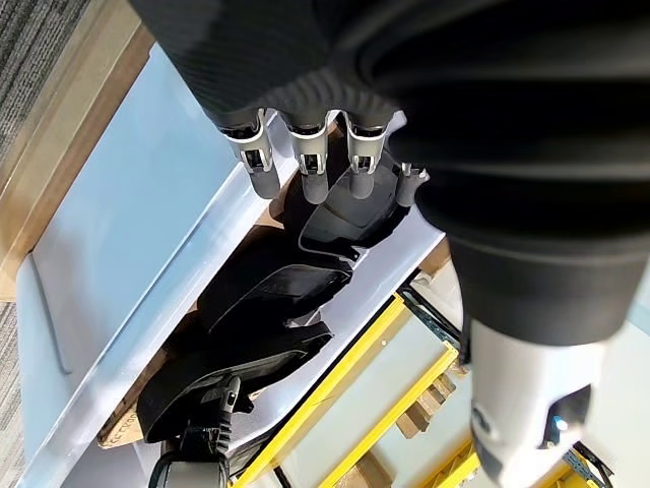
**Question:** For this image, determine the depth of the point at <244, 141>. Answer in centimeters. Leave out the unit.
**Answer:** 13.1

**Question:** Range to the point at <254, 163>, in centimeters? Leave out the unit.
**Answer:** 14.7

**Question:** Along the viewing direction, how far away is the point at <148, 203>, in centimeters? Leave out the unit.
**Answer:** 31.7

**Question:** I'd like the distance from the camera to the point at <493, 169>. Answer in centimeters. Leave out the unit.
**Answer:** 5.0

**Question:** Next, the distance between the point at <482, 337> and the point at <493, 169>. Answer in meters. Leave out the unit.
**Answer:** 0.036

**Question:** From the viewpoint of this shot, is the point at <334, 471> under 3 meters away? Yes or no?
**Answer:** yes

